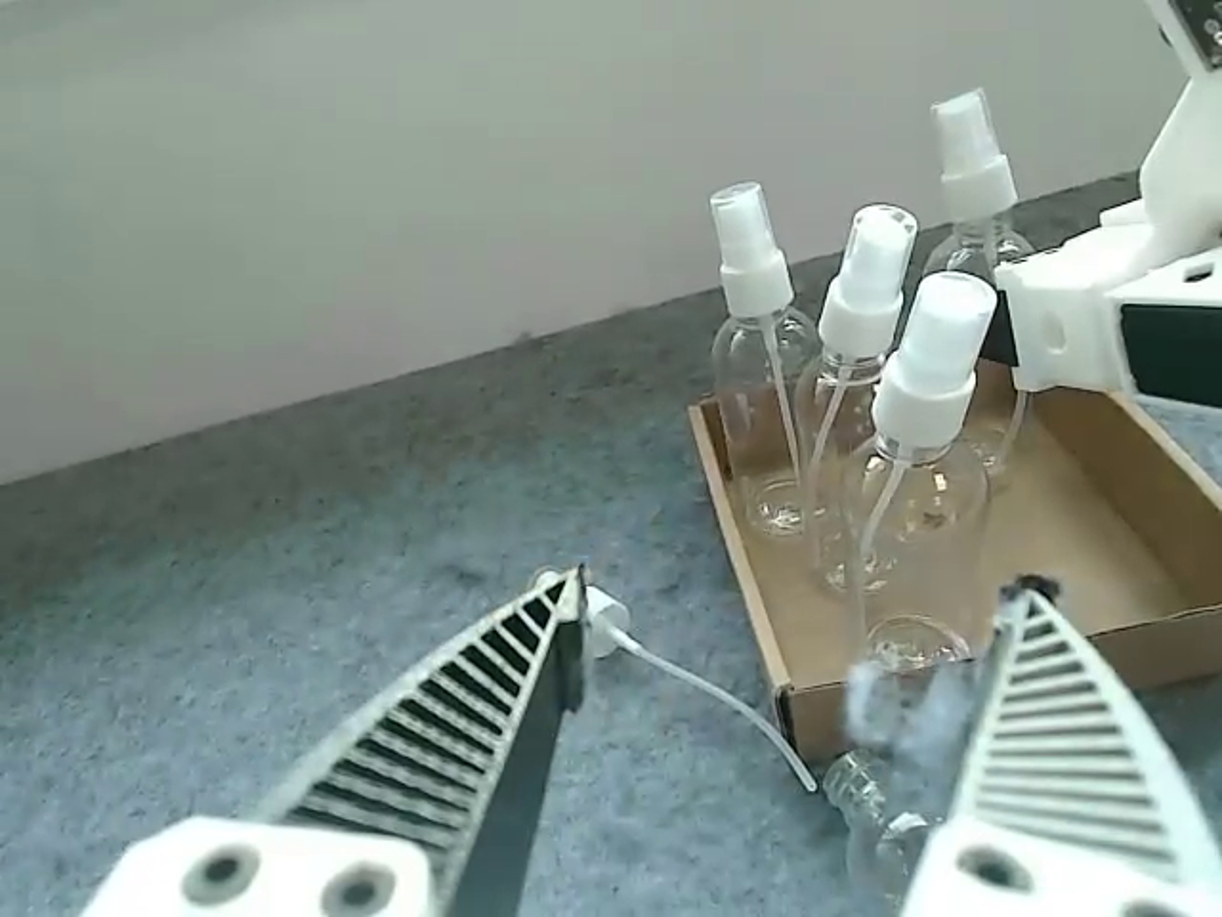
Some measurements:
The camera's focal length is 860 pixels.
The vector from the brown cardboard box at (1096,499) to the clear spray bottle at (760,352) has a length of 14.6cm.
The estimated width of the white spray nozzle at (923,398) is 1.8cm.
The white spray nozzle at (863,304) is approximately 1.8cm in width.
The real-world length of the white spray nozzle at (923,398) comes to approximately 4.5cm.
